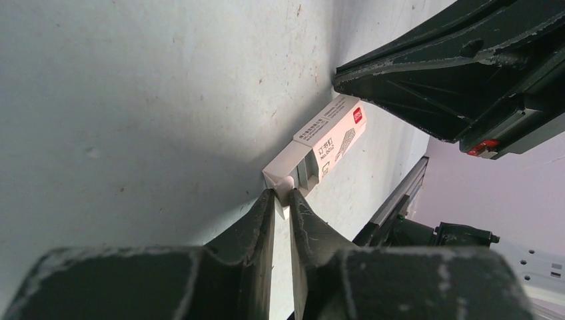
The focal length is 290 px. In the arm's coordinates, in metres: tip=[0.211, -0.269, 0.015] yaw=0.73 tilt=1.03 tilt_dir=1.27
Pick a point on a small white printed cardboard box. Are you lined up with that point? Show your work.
Small white printed cardboard box: at (324, 139)
Where the gripper would land if it went straight down: (265, 189)
Gap right in the picture ≈ 0.032 m
Gap up in the picture ≈ 0.024 m
Picture right, in the arm's axes = (cos(yaw), sin(yaw)) = (cos(0.73), sin(0.73)) = (0.745, 0.667)
Picture up, in the arm's axes = (-sin(yaw), cos(yaw)) = (-0.667, 0.745)
Move = gap right · picture right + gap up · picture up = 0.032 · (0.745, 0.667) + 0.024 · (-0.667, 0.745) = (0.008, 0.039) m
Target = tip + move = (0.211, -0.269) + (0.008, 0.039) = (0.219, -0.230) m
Length of the move = √(0.008² + 0.039²) = 0.040 m
Lined up (within 0.02 m)? 0.040 ≥ 0.02, so no
